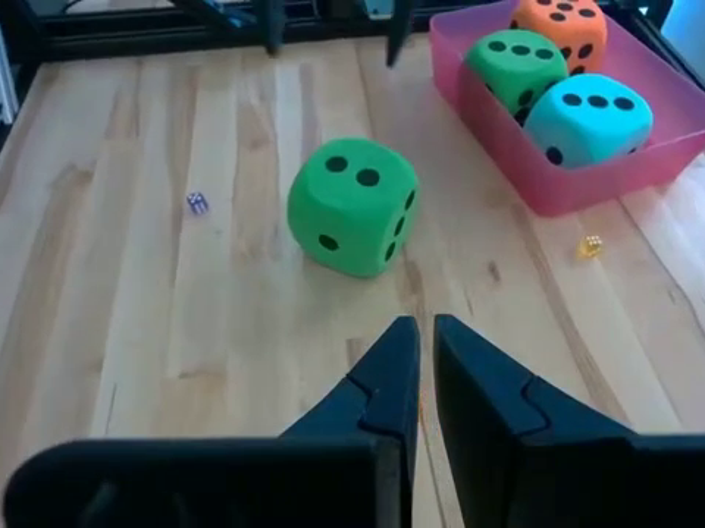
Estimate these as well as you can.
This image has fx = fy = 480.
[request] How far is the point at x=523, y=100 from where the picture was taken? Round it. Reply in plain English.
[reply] 17 in from the camera.
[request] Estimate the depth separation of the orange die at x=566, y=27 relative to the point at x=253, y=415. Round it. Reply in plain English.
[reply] 4 in.
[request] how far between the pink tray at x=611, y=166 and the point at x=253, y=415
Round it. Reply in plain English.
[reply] I get 13 in.
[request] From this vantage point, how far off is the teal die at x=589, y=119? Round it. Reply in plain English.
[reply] Its depth is about 15 in.
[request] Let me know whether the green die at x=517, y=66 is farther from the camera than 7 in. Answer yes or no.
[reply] yes
